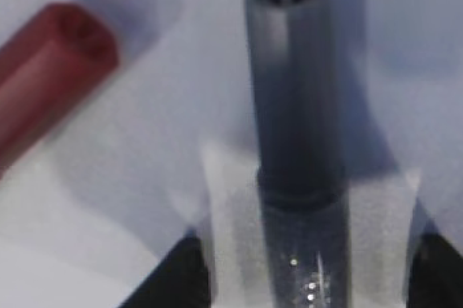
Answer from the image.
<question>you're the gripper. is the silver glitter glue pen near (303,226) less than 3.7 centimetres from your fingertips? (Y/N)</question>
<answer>Y</answer>
